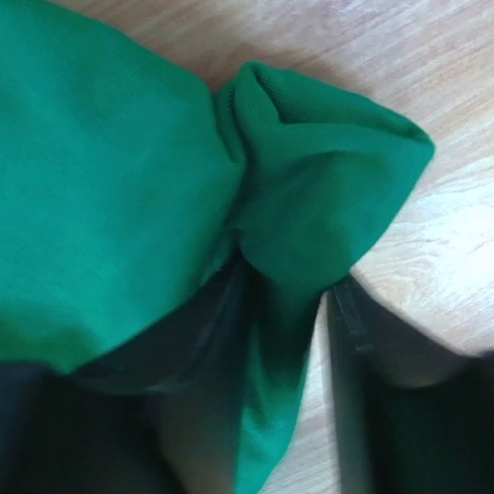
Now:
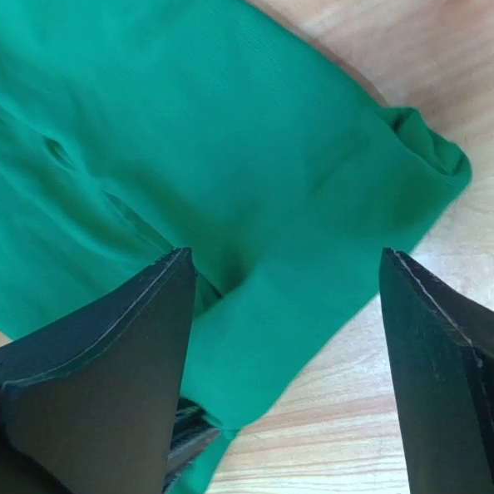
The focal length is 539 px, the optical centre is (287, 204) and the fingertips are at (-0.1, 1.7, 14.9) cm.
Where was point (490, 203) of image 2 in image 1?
[386, 239]
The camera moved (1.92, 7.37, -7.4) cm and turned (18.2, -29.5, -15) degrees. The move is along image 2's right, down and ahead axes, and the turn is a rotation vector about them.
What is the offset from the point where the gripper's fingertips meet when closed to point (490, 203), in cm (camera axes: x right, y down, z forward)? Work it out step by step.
In image 1: (386, 239)
Lens distortion: small
Corrected for the turn = (386, 239) rotated by (-18.2, 29.5, 15) degrees = (719, 544)
Shift in y = 544 - 203 = 341 px
Pixels from centre = 544 - 204 = 340 px
Depth = (focal length * move down - pixels from centre * move ahead) / shift = (539 * 7.37 - 340 * (-7.4)) / 341 = (3972.43 - (-2516)) / 341 = 6488.43 / 341 = 19.0 cm
Right of the camera = (x - centre x) * depth / focal length = (490 - 287) * 19.0 / 539 = 7.2 cm
Down from the camera = (y - centre y) * depth / focal length = (203 - 204) * 19.0 / 539 = 0.0 cm
From the fingertips = (right, down, depth) - fingertips = (7.2, 0.0, 19.0) - (-0.1, 1.7, 14.9) = (7.3, -1.7, 4.1) cm
Between the fingers? no
